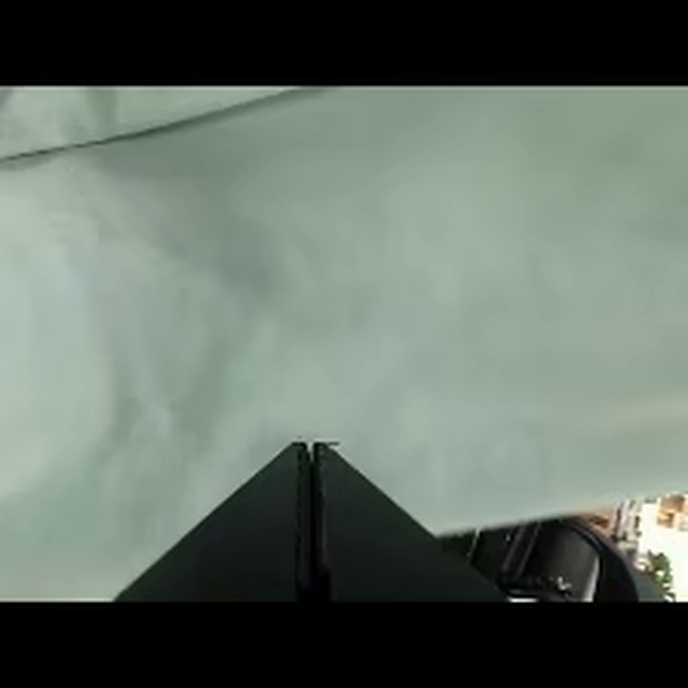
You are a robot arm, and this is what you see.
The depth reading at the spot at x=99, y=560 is 28.3 cm.
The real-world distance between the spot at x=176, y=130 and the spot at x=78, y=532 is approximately 15.9 cm.
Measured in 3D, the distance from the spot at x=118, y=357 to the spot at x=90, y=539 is 6.9 cm.
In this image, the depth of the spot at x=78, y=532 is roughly 27.3 cm.
